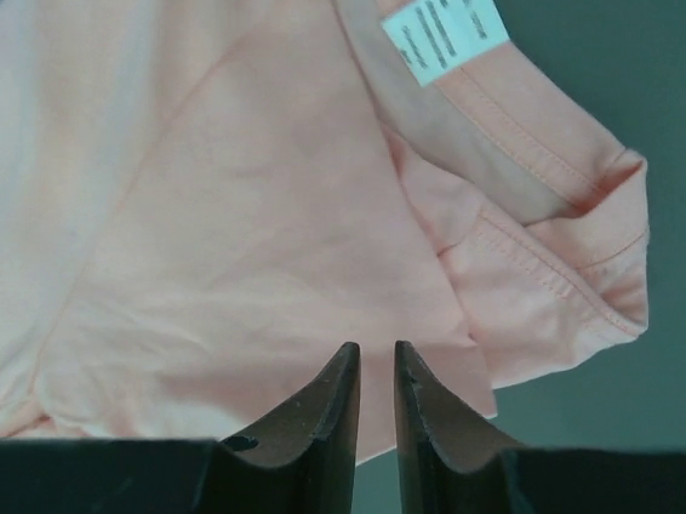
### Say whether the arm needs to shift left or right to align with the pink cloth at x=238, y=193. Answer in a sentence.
Pretty sure it's left.

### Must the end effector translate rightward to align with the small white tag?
Yes

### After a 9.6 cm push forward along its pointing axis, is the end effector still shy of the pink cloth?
No

